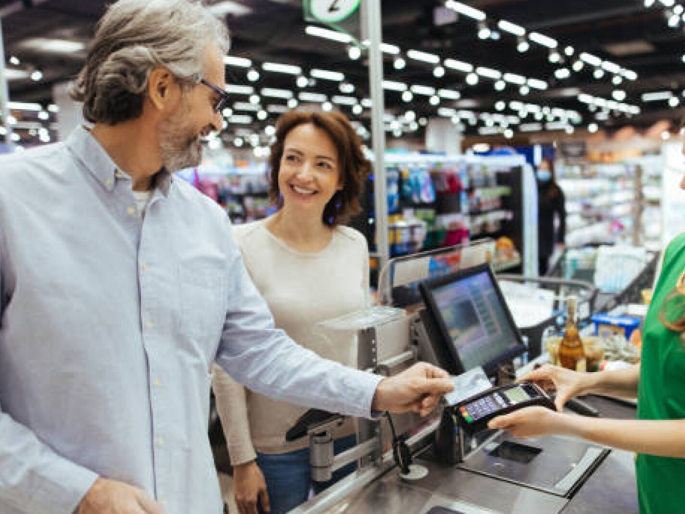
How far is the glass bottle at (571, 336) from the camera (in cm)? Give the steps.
Opposite edges: (569, 298), (582, 371)
Actual size ≈ 26.6 cm
Size in pixels = sqrt((582 - 569)^2 + (371 - 298)^2) = 74 px
Focal length ≈ 600 px
Distance = focal length * actual size / size in pixels = 600 * 26.6 / 74 = 215.7 cm
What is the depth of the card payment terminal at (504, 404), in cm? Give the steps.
Opposite edges: (456, 419), (545, 392)
Actual size ≈ 21.3 cm
Size in pixels = sqrt((545 - 456)^2 + (419 - 392)^2) = 93 px
Distance = focal length * actual size / size in pixels = 600 * 21.3 / 93 = 137.4 cm
